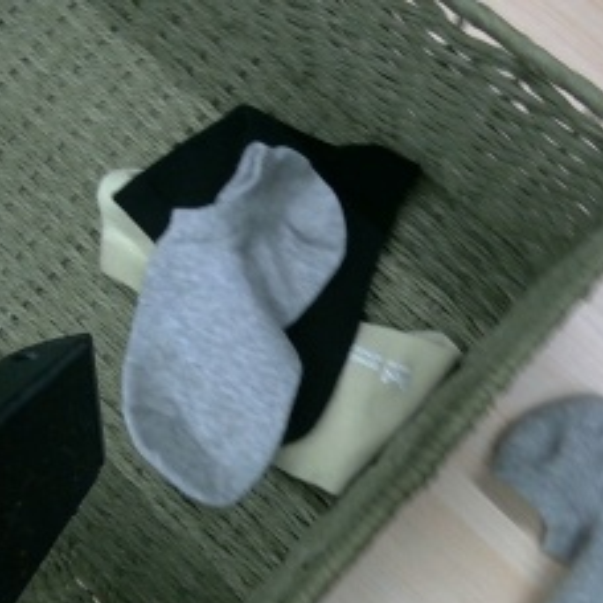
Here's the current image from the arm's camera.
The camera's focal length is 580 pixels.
How wide does the hand have to open to take the grey sock located at (247, 255)? Report lengths in millimeters. Just the number.
64
What is the length of the grey sock located at (247, 255) at its widest or tallest, whichever is longer? Report lengths in millimeters. Just the number.
138
Tell me how far into the scene the grey sock located at (247, 255) sits, measured from the camera. Report lengths in millimeters. Just the number.
242
